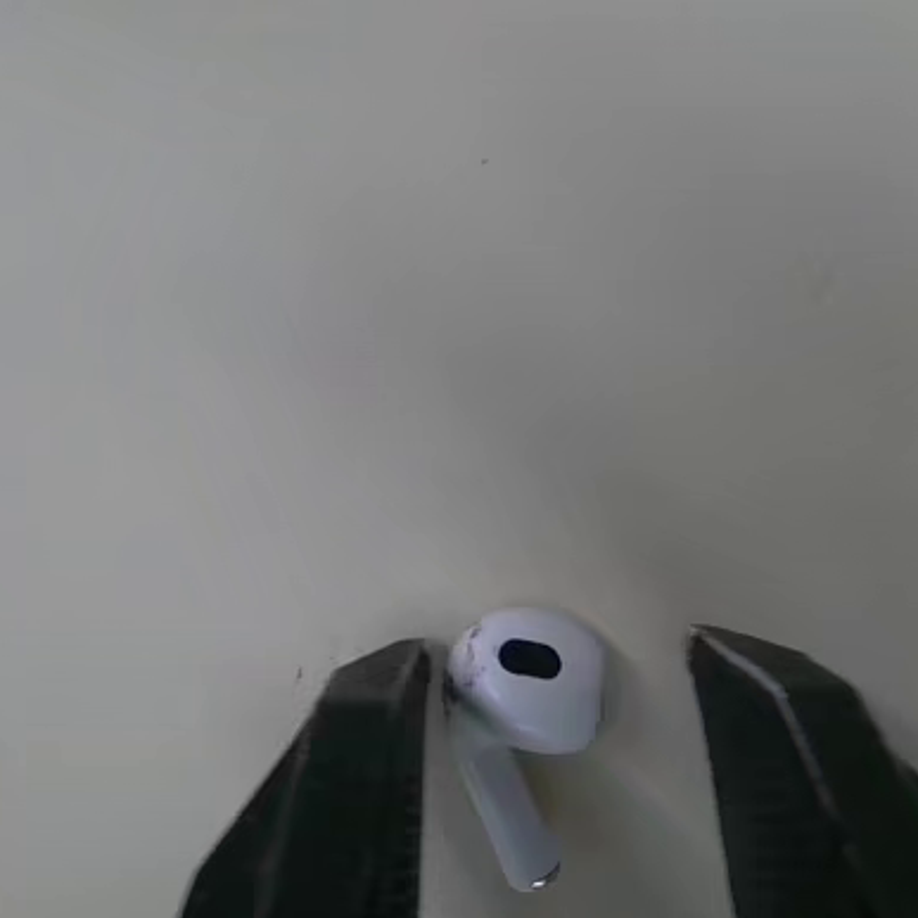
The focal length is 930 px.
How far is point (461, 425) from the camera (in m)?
0.101
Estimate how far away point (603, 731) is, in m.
0.103
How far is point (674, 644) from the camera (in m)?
0.102
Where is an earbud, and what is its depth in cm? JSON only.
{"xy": [525, 670], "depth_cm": 9.8}
